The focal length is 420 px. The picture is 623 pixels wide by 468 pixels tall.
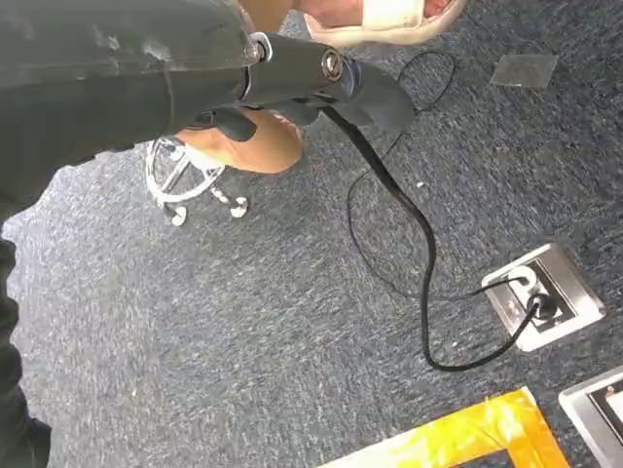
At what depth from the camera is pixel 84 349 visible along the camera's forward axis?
45.84 inches

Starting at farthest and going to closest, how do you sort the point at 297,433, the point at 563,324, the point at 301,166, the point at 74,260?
the point at 74,260 → the point at 301,166 → the point at 297,433 → the point at 563,324

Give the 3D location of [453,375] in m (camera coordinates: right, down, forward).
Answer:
(0.211, 0.211, 0.619)

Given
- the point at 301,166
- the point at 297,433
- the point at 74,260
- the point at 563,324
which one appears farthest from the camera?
the point at 74,260

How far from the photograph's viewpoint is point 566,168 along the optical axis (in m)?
0.627

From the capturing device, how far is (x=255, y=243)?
3.066ft

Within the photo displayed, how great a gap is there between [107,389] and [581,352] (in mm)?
1045

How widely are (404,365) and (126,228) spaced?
942 mm

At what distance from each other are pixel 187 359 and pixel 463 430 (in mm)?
605

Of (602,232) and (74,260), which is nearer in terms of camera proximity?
(602,232)

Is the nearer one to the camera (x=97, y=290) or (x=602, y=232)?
(x=602, y=232)

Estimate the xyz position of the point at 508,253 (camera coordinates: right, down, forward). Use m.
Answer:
(0.299, 0.030, 0.632)

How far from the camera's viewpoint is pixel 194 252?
104.2cm

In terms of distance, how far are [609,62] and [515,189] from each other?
239mm

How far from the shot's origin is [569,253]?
587mm

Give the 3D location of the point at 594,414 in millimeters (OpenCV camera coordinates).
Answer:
(349, 223, 510)

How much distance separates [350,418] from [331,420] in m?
0.037

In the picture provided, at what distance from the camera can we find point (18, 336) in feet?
4.552

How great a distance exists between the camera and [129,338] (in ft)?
3.522

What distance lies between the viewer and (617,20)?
653mm

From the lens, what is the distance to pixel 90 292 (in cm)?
124.3

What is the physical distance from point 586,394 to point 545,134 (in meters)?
0.387
